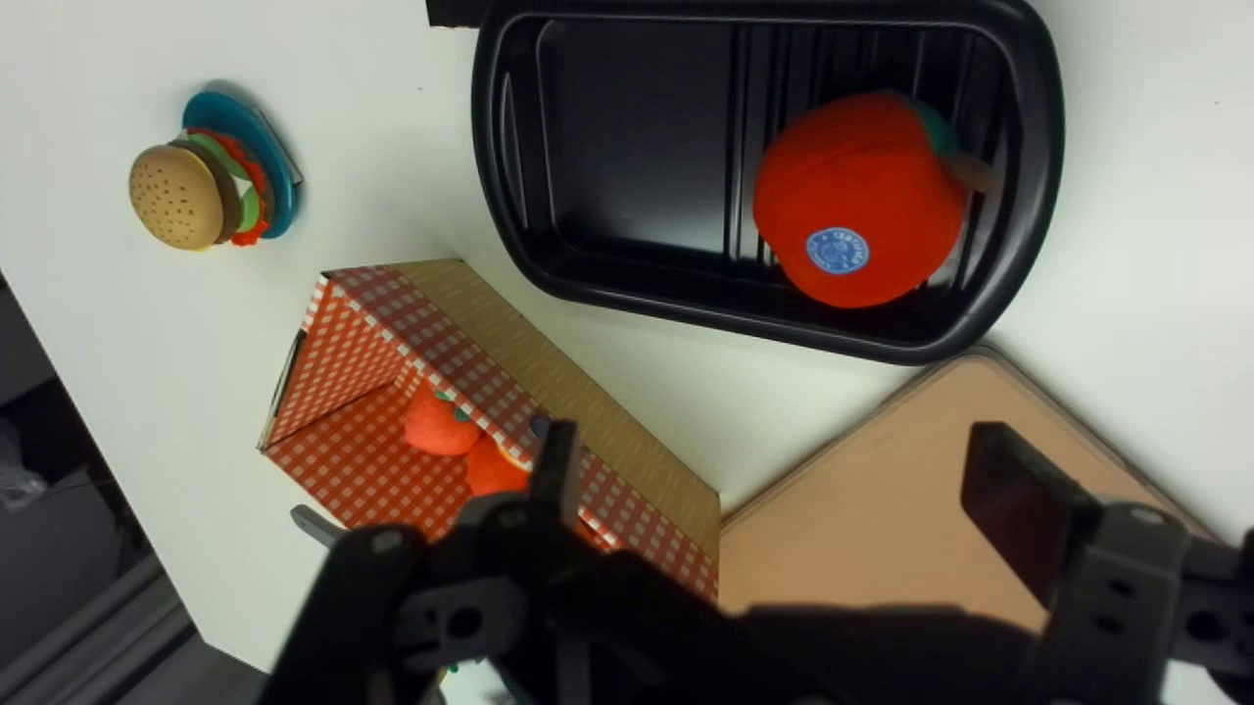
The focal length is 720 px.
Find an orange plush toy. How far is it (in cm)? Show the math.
Pixel: (862, 201)
Endpoints: (792, 122), (936, 272)
Apparent size = √((936 − 792)² + (272 − 122)²) = 208 px
Real size ≈ 7.6 cm
Depth = focal length × real size / apparent size = 720 × 7.6 / 208 = 26.3 cm
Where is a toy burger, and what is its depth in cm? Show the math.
Pixel: (186, 196)
Endpoints: (166, 243), (271, 129)
Apparent size = √((271 − 166)² + (243 − 129)²) = 155 px
Real size ≈ 9.9 cm
Depth = focal length × real size / apparent size = 720 × 9.9 / 155 = 46.0 cm
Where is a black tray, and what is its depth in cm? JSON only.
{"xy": [627, 137], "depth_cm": 35.6}
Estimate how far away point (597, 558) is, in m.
0.099
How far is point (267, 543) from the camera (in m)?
0.794
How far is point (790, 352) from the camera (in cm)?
37.6
